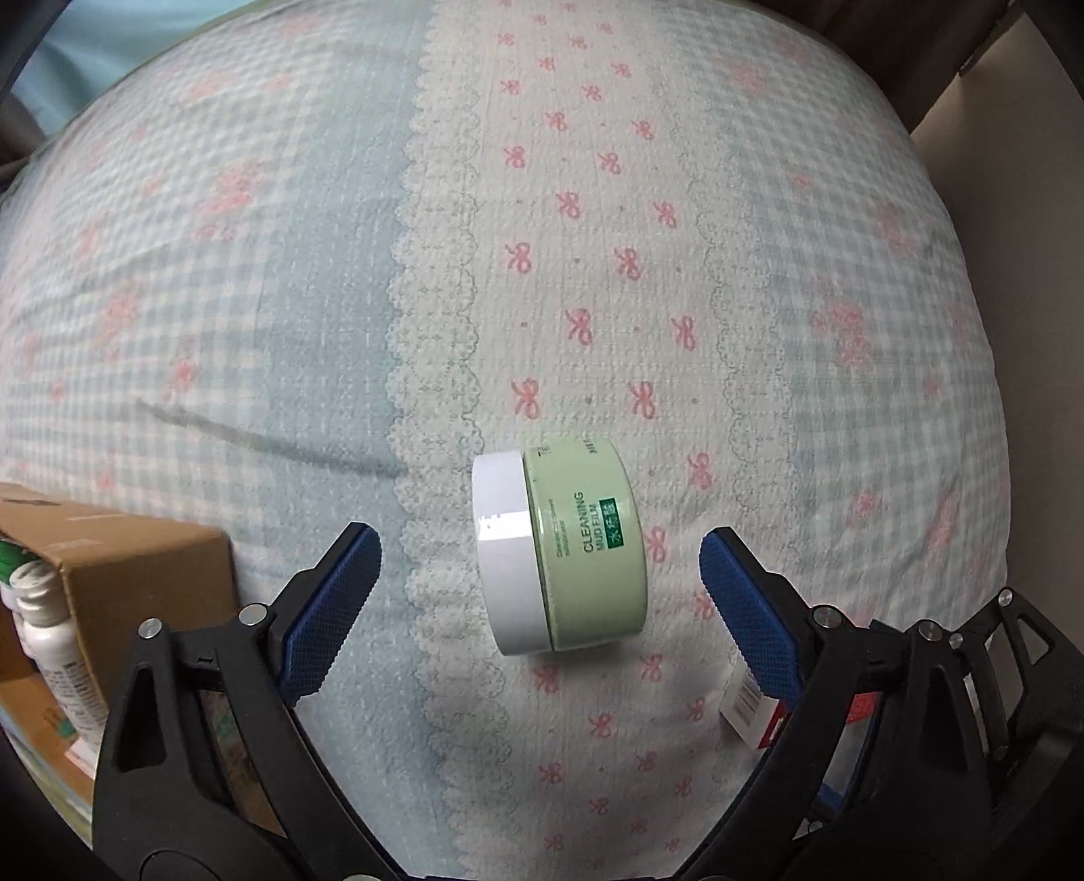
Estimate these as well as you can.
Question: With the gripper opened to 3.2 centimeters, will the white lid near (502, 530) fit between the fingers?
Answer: Yes

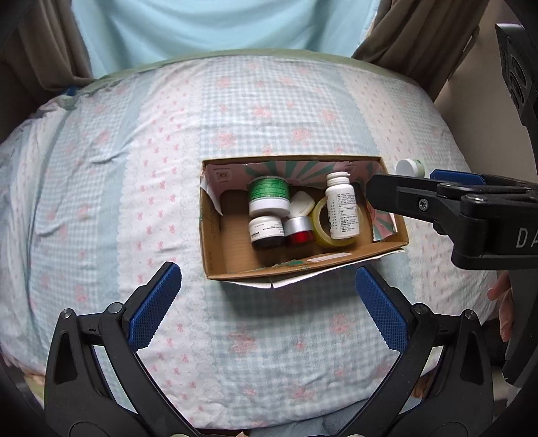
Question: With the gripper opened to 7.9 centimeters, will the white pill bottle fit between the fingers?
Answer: Yes

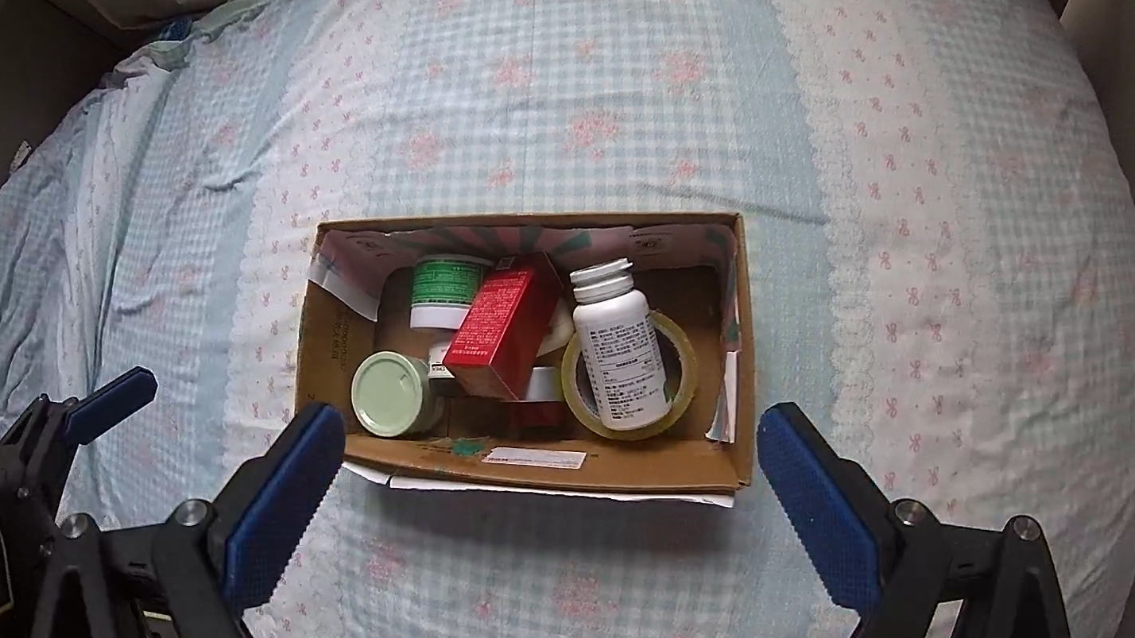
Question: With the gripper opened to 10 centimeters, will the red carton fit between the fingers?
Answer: Yes

